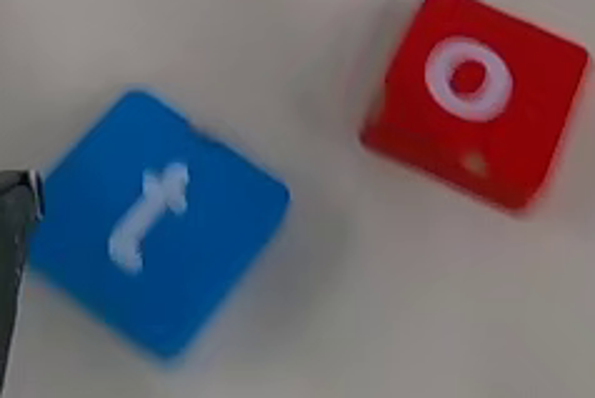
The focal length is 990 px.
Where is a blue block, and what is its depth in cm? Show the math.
Pixel: (158, 211)
Edge pixels: (67, 155), (233, 283)
Size in pixels = √((233 − 67)² + (283 − 155)²) = 210 px
True size ≈ 3.5 cm
Depth = focal length × true size / size in pixels = 990 × 3.5 / 210 = 16.5 cm
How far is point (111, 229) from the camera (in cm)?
15.4
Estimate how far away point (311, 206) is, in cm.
17.1
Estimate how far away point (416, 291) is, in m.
0.166
